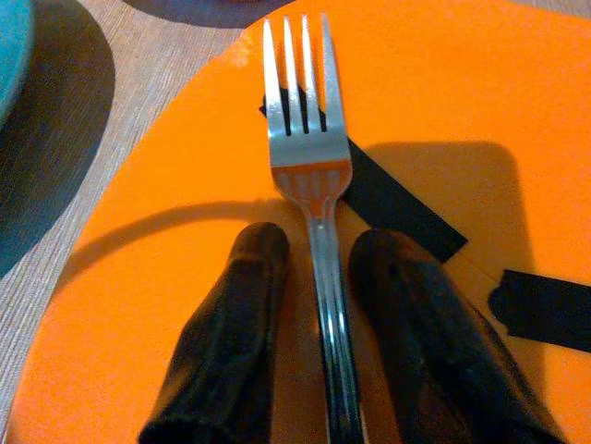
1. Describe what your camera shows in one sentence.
Two dark gripper fingers are on either side of the handle of a silver fork, over a round-edged orange surface with black strips on it, with part of a teal object at the upper left.
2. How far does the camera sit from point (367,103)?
approximately 12.0 centimetres
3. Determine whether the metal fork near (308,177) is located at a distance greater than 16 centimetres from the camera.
no
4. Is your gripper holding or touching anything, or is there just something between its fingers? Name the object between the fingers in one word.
Fork
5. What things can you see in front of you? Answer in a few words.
Fork, orange surface, black strips, teal object edge, gripper fingers
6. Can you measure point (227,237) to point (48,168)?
approximately 7.6 centimetres
